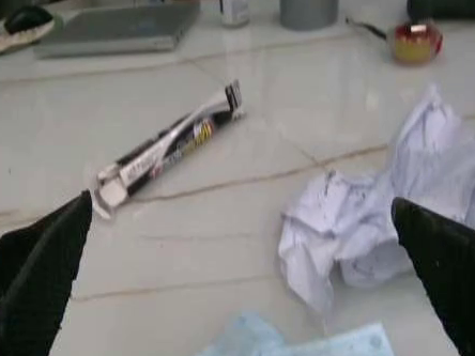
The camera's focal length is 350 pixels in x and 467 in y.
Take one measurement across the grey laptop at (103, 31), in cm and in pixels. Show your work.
Real size ≈ 31.0 cm
Edge pixels: (45, 37), (192, 24)
Size in pixels = √((192 - 45)² + (37 - 24)²) = 148 px
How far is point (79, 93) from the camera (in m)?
0.56
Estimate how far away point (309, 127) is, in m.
0.40
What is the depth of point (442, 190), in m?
0.24
